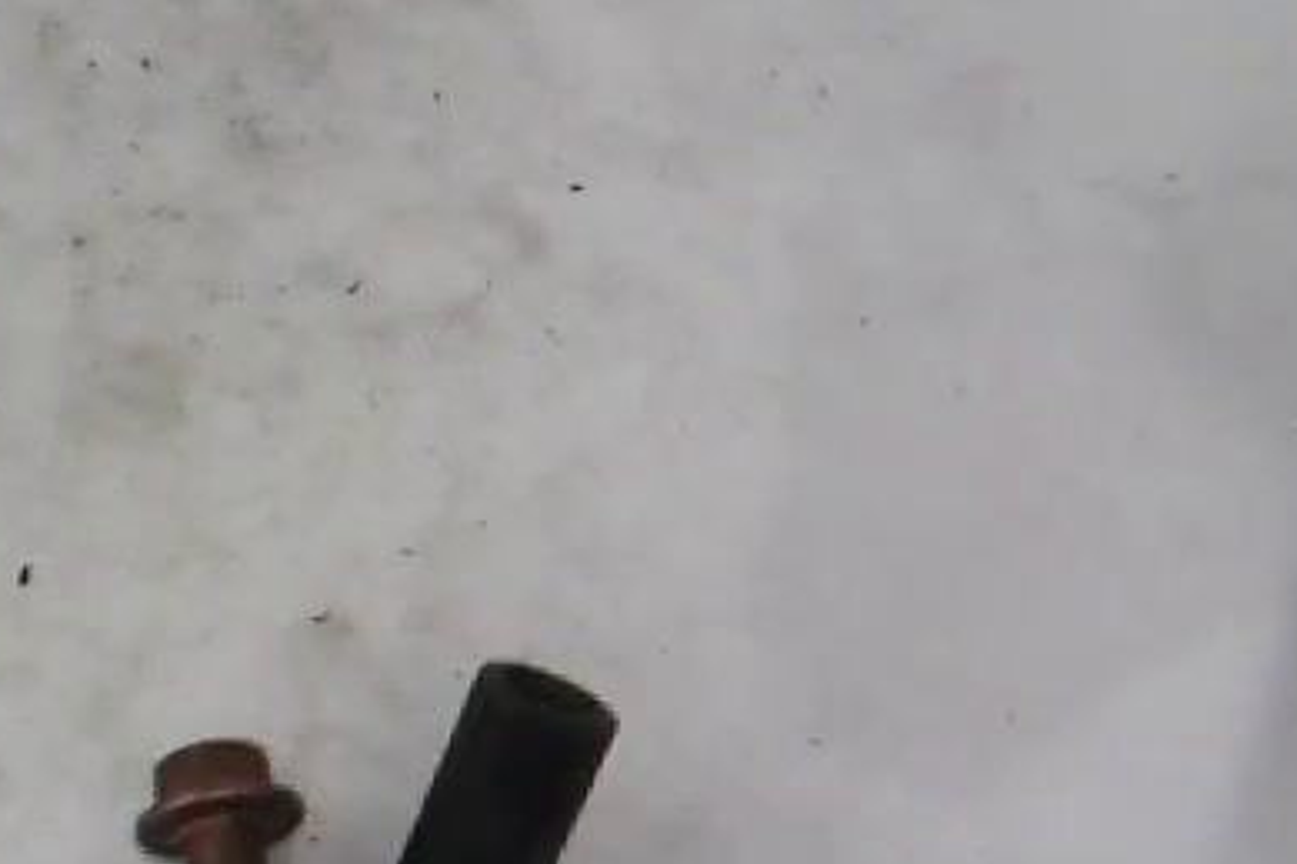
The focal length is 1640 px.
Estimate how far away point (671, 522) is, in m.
0.238
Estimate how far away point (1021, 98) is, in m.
0.287
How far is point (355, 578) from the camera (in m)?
0.229
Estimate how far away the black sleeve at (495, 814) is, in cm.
20.1
